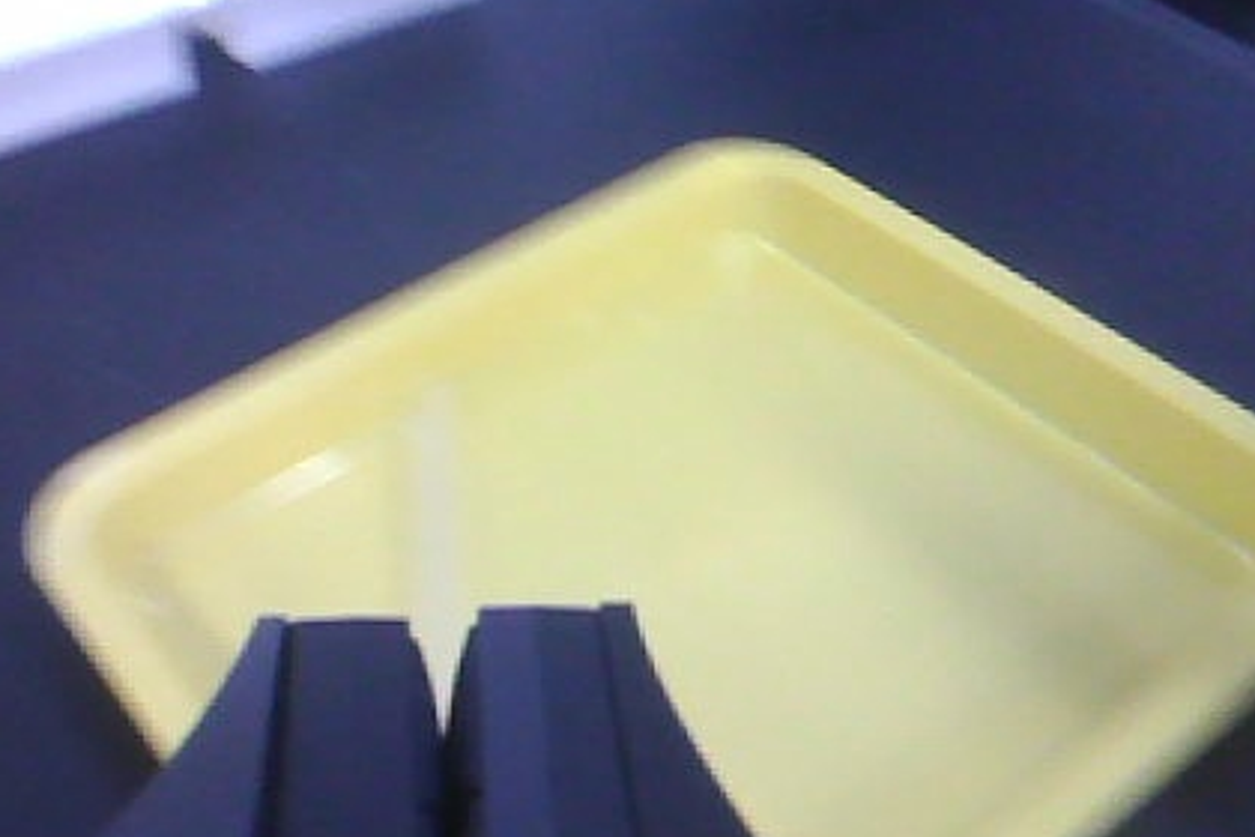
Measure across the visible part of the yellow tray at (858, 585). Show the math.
Actual span ≈ 29.6 cm
Opposite edges: (246, 371), (1233, 716)
Span in the image = √((1233 - 246)² + (716 - 371)²) = 1046 px
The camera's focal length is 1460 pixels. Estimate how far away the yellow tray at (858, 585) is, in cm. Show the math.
Depth = focal length · actual span / span in the image = 1460 · 29.6 / 1046 = 41.3 cm
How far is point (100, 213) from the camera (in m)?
0.600
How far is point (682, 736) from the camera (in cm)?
9.7
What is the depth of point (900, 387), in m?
0.503
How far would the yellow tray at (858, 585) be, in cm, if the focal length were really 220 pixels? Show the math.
Depth = focal length · actual span / span in the image = 220 · 29.6 / 1046 = 6.2 cm
